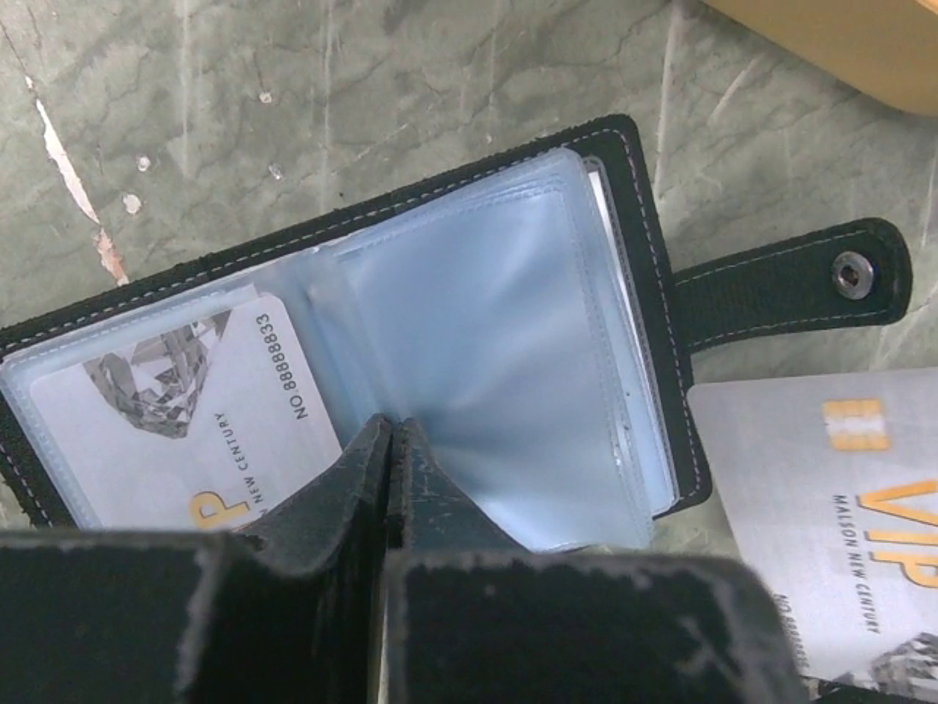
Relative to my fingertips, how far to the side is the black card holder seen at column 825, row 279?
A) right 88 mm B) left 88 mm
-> A) right 88 mm
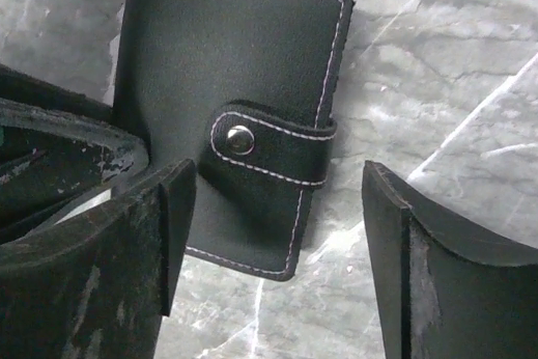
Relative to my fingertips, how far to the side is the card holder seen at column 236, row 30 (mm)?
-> left 13 mm
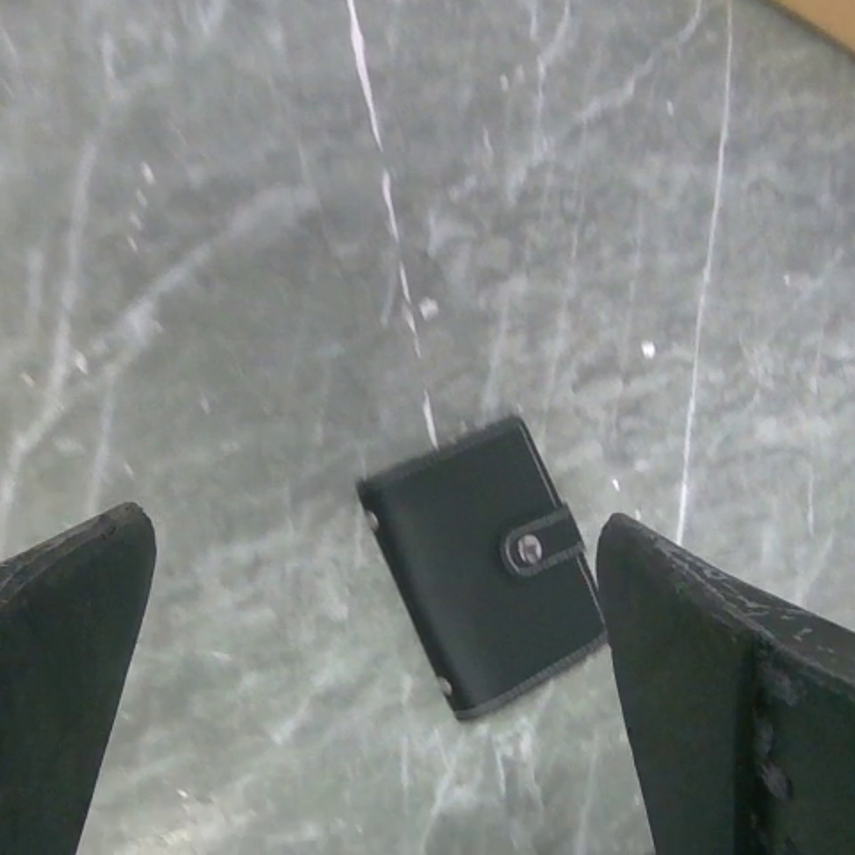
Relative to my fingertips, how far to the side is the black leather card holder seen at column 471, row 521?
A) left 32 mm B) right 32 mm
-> B) right 32 mm
